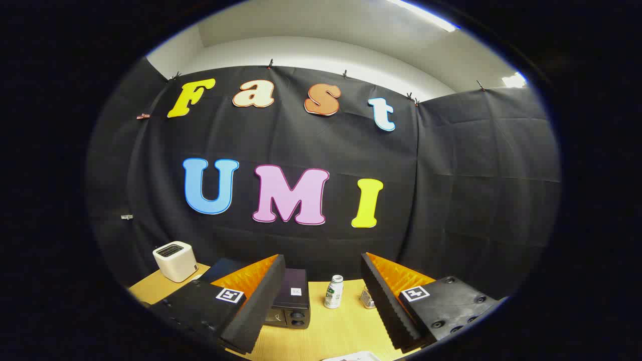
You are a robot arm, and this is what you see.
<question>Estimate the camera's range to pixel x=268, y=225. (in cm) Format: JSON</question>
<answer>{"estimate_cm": 73.7}</answer>
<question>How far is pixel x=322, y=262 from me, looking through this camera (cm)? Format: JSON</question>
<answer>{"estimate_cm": 80.0}</answer>
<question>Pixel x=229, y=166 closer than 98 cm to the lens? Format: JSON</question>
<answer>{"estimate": true}</answer>
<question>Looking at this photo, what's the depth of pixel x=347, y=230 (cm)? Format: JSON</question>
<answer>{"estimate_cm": 83.5}</answer>
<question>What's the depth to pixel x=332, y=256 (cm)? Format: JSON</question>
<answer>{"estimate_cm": 81.3}</answer>
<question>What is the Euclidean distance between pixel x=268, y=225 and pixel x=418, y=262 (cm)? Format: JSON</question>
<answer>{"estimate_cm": 94.1}</answer>
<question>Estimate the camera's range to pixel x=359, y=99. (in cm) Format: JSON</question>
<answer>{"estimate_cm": 84.7}</answer>
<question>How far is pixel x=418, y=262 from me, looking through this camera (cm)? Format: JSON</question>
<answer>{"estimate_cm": 82.1}</answer>
